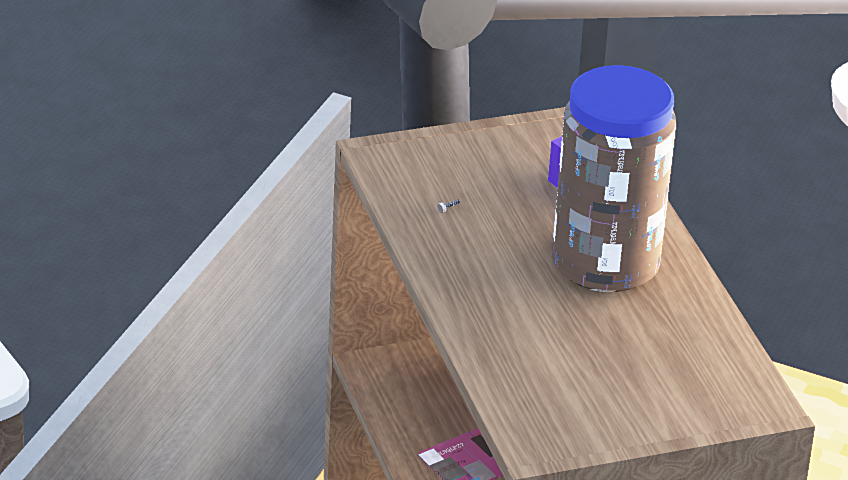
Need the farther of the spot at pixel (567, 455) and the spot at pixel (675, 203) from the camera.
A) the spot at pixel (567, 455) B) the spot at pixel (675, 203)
B)
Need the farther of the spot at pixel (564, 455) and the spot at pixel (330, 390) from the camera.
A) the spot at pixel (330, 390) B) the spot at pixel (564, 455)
A)
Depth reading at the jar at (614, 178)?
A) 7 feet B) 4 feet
A)
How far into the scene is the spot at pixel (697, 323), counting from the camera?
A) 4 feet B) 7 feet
B)
